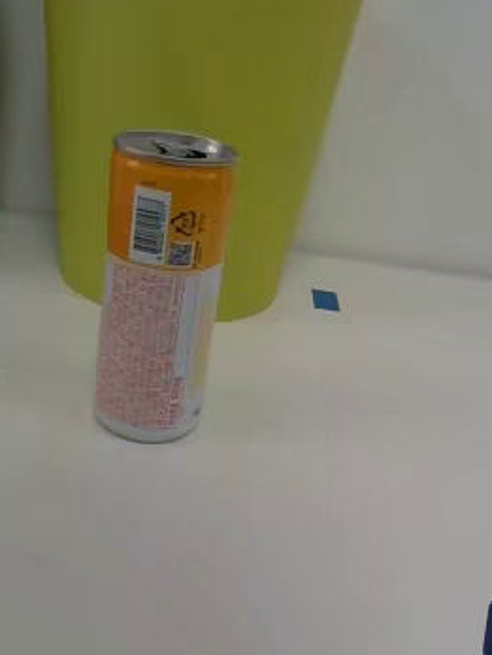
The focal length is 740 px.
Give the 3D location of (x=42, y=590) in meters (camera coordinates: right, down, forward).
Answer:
(-0.073, 0.095, 0.254)

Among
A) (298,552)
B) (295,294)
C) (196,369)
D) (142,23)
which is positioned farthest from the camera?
(295,294)

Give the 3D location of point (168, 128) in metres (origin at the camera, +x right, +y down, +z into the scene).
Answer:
(-0.043, -0.108, 0.420)

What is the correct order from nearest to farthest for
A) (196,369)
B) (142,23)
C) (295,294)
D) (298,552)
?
1. (298,552)
2. (196,369)
3. (142,23)
4. (295,294)

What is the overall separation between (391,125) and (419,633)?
436mm

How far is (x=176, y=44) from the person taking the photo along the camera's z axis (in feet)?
1.310

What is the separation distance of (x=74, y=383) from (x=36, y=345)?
4.6cm

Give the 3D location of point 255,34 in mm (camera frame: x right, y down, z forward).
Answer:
(4, -150, 402)

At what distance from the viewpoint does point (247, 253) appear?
1.559 feet

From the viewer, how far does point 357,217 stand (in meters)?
0.639

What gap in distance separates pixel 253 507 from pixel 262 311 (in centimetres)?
21.8

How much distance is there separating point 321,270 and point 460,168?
0.456ft

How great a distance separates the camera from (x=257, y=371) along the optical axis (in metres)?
0.437

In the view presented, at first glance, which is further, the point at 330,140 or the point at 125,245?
the point at 330,140

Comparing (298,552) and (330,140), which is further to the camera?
(330,140)

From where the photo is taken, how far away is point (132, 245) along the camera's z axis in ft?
0.999

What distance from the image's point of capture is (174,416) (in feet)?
1.128

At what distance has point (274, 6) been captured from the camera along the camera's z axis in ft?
1.305

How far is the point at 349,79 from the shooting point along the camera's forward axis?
589 mm

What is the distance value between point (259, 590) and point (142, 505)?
0.065 meters

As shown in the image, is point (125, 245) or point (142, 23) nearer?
point (125, 245)

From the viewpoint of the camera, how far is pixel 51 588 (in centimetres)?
25.6

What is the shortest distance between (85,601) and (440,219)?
485mm
